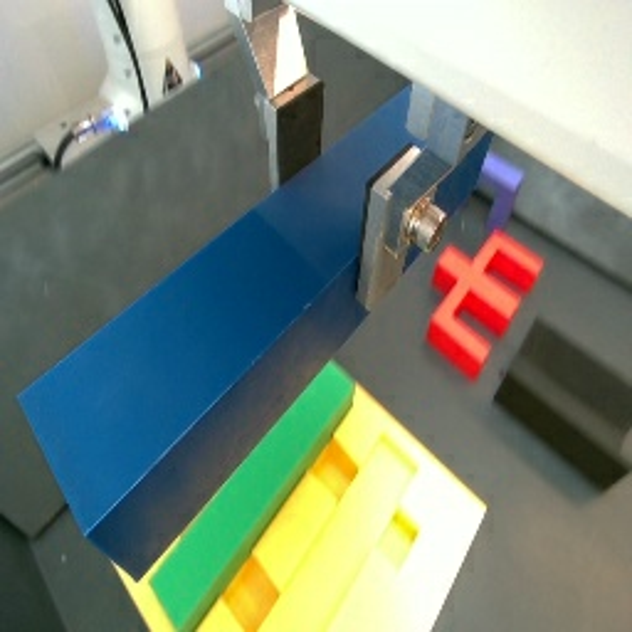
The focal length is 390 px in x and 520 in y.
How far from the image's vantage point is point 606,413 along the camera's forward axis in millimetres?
409

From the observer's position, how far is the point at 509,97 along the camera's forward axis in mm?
62

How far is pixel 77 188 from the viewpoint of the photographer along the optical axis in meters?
0.39

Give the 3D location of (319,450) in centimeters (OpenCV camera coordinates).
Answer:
(1.0, 9.1, 35.7)

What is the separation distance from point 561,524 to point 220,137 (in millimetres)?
482

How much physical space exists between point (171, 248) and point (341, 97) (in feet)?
1.01

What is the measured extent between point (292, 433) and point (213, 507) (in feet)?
0.25

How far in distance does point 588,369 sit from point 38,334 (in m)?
0.57

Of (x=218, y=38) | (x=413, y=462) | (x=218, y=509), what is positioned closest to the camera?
(x=218, y=509)

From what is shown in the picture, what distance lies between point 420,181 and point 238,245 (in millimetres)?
66

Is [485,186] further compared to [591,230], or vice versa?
[485,186]

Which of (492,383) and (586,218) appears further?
(586,218)

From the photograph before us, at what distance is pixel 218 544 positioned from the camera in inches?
11.46

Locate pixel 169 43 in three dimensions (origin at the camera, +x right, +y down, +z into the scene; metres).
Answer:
(-0.196, -0.290, 0.538)

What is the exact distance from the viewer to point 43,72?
0.78m

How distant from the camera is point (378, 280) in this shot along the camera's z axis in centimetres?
14.2

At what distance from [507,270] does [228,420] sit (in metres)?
0.48

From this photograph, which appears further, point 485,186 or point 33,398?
point 485,186

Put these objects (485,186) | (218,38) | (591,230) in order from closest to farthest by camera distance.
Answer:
(591,230)
(485,186)
(218,38)

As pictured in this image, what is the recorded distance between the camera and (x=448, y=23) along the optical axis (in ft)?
0.22

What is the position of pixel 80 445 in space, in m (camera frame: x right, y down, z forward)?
(-0.062, 0.026, 0.104)

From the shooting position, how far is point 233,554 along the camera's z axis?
0.29 metres

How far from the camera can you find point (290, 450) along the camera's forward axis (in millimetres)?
325
